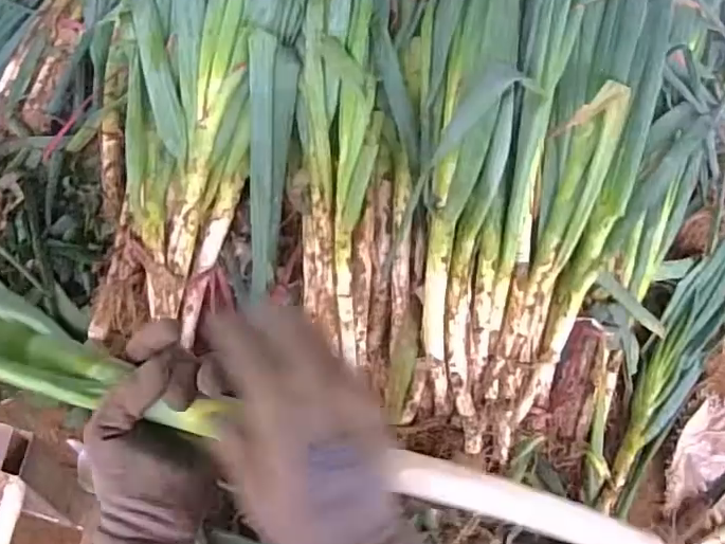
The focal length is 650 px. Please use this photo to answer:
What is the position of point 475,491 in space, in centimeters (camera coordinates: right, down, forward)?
(6.8, 13.0, 37.0)

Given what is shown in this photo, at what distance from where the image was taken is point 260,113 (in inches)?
32.38

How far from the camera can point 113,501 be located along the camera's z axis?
0.34 meters

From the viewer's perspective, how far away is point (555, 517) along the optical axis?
1.222ft

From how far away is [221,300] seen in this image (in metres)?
0.92

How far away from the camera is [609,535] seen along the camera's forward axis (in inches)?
14.59

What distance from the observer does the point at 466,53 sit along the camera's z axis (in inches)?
29.33

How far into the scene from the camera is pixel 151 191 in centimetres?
87.3

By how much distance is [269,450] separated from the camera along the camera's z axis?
317 mm

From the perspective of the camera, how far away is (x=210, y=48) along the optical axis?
2.702 ft
